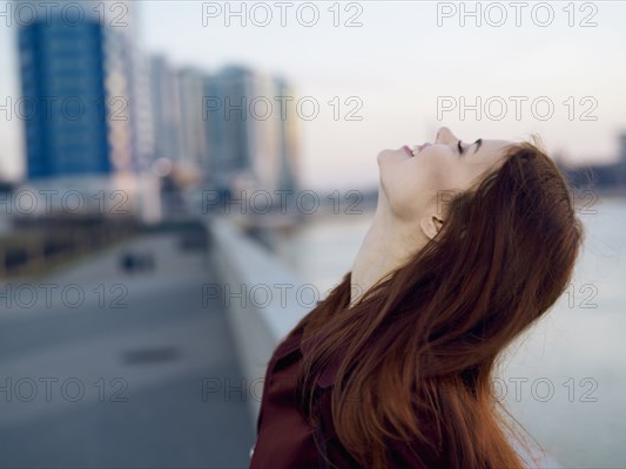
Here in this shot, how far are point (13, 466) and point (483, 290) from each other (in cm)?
343

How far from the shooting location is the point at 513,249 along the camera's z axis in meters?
1.28

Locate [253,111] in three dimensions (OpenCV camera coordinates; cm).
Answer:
(-39, -79, 428)

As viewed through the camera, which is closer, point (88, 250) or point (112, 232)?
point (88, 250)

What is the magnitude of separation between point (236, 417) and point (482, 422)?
3547 millimetres

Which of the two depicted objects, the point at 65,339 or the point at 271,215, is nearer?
the point at 65,339

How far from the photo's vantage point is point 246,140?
3749 centimetres

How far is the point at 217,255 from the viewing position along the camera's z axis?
1450 centimetres

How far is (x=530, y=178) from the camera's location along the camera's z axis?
134 cm

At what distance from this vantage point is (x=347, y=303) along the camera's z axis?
1784 millimetres

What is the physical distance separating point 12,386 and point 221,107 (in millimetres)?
2870

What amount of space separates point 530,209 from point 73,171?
59.0 m

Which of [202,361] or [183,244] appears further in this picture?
[183,244]

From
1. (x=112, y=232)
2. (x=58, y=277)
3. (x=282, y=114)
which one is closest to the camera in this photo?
(x=282, y=114)

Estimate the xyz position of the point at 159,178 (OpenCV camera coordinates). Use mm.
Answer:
(-16066, -5826, 69351)

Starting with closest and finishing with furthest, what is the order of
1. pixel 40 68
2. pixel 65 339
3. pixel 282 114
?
pixel 282 114, pixel 65 339, pixel 40 68

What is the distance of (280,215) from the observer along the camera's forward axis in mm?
28275

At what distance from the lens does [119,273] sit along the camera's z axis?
16624 millimetres

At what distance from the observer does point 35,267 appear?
17702 mm

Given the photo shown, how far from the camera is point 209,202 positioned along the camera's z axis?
615cm

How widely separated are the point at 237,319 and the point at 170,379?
2.58 feet

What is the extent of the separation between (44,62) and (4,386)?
49.8m

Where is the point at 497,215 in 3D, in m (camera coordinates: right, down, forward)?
(0.36, -0.04, 1.30)
